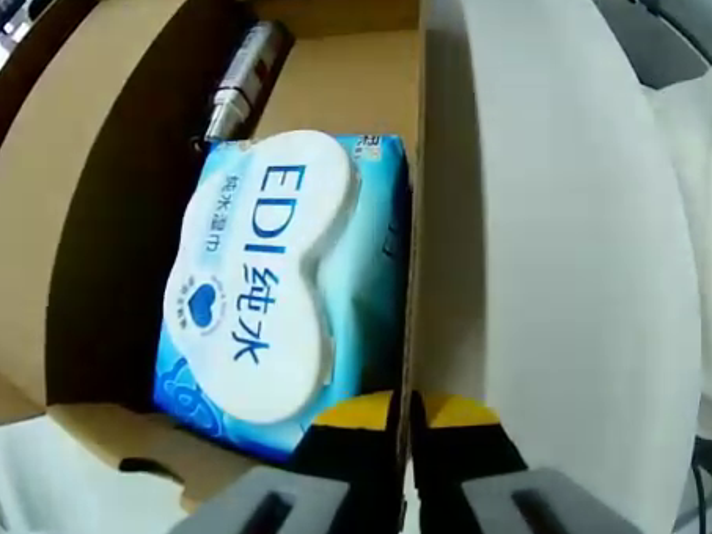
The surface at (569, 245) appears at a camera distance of 149 mm.
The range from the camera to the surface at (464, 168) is 171 mm.
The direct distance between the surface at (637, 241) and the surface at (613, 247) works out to 20 mm.
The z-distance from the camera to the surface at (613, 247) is 143 mm.
